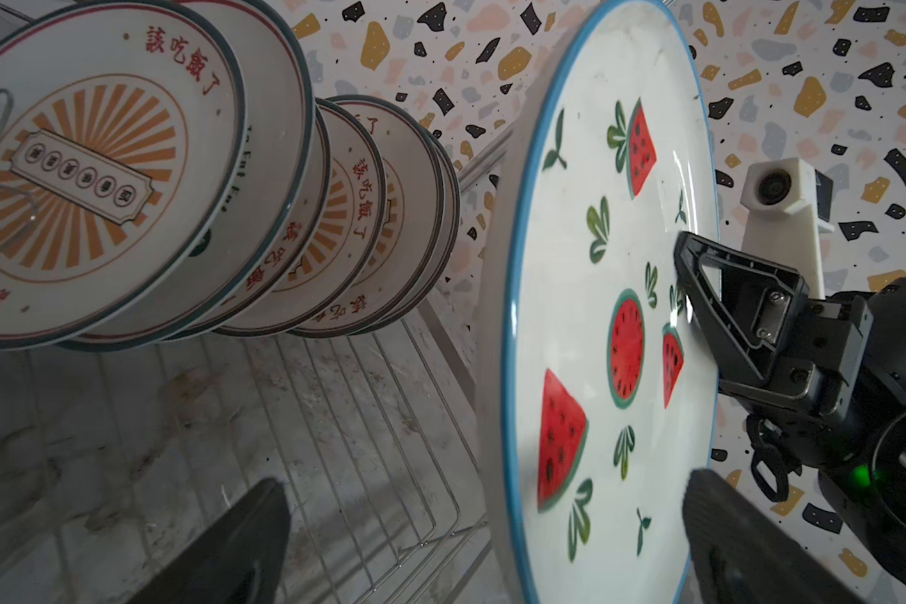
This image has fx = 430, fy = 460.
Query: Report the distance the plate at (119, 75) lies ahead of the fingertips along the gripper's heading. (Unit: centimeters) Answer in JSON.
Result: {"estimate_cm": 19.6}
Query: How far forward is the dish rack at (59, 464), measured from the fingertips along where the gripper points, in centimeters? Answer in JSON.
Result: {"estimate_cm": 9.3}
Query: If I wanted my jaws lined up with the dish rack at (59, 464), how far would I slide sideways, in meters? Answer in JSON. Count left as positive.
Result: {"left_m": 0.215}
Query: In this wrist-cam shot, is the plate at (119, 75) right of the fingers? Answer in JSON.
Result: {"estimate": false}
